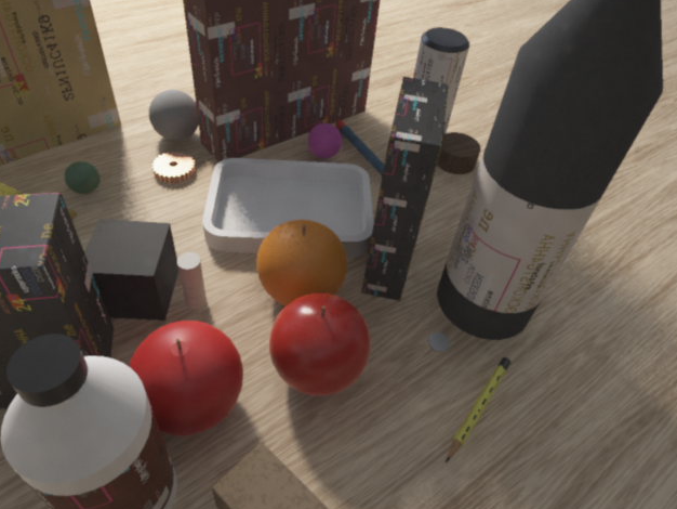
Measured from the camera, the closer of the cylinder at column 459, row 153 and the pencil at column 478, row 406 is the pencil.
As the crow flies, the pencil at column 478, row 406 to the block at column 133, row 268 is 29.0 cm.
Measured from the camera, the block at column 133, row 268 is 41.5 cm away.
The estimated depth of the point at column 344, row 87 from the camera is 64.7 cm.
From the viewpoint of this photo, the point at column 50, row 399 is 23.2 cm away.
